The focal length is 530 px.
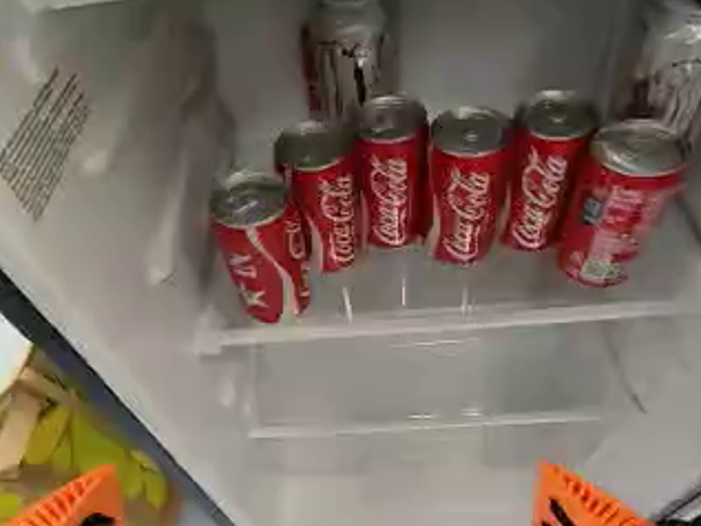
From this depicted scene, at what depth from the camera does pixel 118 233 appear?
0.303m

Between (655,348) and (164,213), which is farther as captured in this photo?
(655,348)

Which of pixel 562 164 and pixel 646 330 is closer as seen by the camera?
pixel 562 164

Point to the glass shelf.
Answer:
[480,317]

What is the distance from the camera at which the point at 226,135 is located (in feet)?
1.746

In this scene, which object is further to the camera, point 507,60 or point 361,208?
point 507,60

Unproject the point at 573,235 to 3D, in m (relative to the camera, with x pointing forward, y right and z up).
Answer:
(0.388, 0.156, 0.017)

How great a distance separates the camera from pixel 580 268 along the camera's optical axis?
15.64 inches

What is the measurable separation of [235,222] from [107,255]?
0.265 ft

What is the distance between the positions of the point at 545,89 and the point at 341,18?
0.248m

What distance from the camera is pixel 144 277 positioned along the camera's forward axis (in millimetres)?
327

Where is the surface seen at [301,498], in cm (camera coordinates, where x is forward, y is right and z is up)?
(66.0, -6.5, -31.3)

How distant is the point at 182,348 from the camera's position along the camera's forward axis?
37.2 cm

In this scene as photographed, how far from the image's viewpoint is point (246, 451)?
0.511 metres

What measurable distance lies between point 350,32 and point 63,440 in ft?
1.699

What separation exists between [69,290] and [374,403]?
1.169 ft

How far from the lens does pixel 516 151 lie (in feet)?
1.266

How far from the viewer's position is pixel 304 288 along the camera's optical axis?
1.295ft
